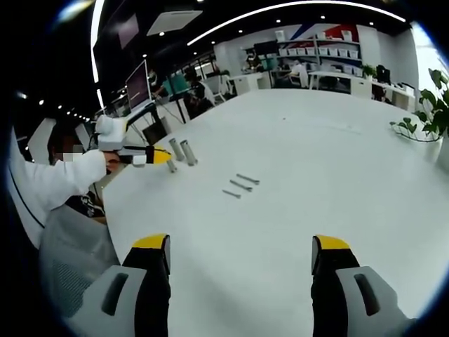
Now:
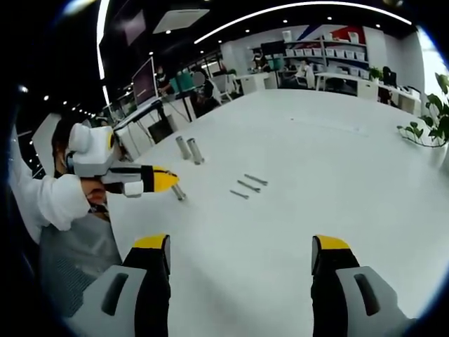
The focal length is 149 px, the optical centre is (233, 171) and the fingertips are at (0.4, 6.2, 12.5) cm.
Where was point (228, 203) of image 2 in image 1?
[221, 203]
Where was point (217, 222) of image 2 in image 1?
[211, 221]
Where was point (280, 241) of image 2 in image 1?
[272, 239]
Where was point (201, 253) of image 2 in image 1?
[196, 252]
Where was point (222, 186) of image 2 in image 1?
[215, 186]
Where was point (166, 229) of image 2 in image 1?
[164, 229]
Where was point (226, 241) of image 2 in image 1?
[220, 240]
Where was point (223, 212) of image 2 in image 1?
[216, 212]
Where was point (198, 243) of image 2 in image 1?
[193, 242]
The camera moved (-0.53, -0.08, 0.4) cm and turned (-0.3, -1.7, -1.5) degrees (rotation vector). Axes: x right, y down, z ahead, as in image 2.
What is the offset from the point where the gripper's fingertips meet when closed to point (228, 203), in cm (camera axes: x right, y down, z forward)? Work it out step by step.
In image 1: (221, 203)
Lens distortion: small
Corrected for the turn = (221, 203) rotated by (0.3, 1.7, 1.5) degrees = (225, 202)
Parallax in x = 225 − 228 = -3 px, too small to triangulate
Depth ≈ 24.3 cm
Right of the camera = (x − centre x) × depth ÷ focal length = (228 − 233) × 24.3 ÷ 149 = -0.8 cm
Down from the camera = (y − centre y) × depth ÷ focal length = (203 − 171) × 24.3 ÷ 149 = 5.2 cm
From the fingertips = (right, down, depth) − fingertips = (-0.8, 5.2, 24.3) − (0.4, 6.2, 12.5) = (-1.2, -1.0, 11.8) cm
Would the fingertips close on that exact spot? no
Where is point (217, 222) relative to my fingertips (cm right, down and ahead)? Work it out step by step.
In image 1: (211, 221)
Lens distortion: small
Corrected for the turn = (211, 221) rotated by (0.3, 1.7, 1.5) degrees = (214, 219)
Parallax in x = 214 − 217 = -3 px, too small to triangulate
Depth ≈ 21.8 cm
Right of the camera ≈ -2.5 cm
Down from the camera ≈ 7.7 cm
From the fingertips = (right, down, depth) − fingertips = (-2.5, 7.7, 21.8) − (0.4, 6.2, 12.5) = (-2.9, 1.5, 9.3) cm
Would the fingertips close on that exact spot? no
